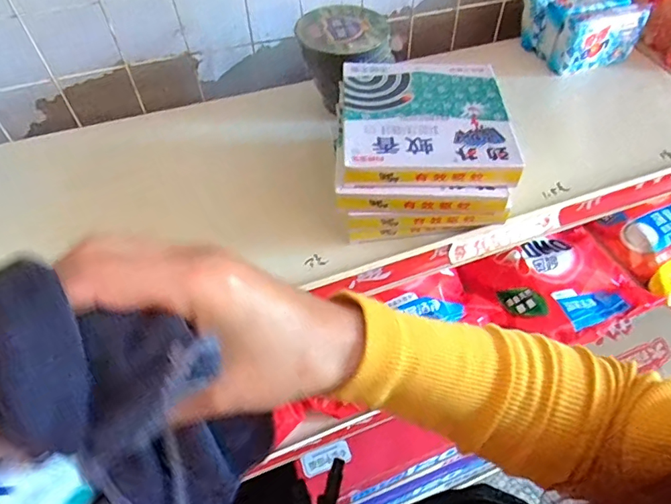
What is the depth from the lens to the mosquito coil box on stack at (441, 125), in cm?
43.0
